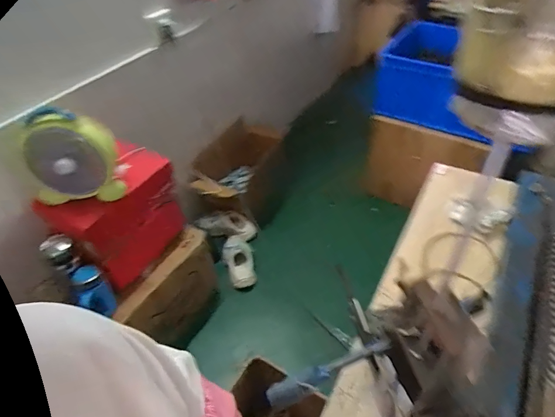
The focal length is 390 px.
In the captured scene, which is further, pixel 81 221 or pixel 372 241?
pixel 372 241

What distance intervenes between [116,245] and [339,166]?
1.062 metres

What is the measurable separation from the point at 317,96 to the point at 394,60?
1.167 meters

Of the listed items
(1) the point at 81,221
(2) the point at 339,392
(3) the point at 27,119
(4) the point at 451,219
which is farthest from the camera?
(1) the point at 81,221

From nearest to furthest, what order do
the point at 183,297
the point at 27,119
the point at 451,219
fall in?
the point at 451,219 → the point at 27,119 → the point at 183,297

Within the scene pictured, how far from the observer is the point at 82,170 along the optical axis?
1008mm

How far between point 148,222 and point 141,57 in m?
0.547

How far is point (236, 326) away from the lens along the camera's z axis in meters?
1.497

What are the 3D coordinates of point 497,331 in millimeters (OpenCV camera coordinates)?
(304, 169, 534)

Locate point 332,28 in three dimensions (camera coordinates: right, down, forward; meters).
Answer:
(0.299, -0.981, 2.116)

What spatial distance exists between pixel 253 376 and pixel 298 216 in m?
0.767

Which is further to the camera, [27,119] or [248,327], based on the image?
[248,327]

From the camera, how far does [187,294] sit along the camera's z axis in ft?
4.173

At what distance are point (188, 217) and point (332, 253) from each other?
2.026ft

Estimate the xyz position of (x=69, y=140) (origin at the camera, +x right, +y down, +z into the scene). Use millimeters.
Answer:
(-519, -170, 964)

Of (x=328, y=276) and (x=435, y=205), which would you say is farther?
(x=328, y=276)

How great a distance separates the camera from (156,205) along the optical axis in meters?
1.138

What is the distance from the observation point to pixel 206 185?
1.691 metres

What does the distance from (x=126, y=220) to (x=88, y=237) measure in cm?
11.2

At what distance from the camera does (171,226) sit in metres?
1.259

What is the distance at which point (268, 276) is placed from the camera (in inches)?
61.14

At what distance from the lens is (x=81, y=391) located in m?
0.230

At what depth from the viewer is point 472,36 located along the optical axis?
166mm
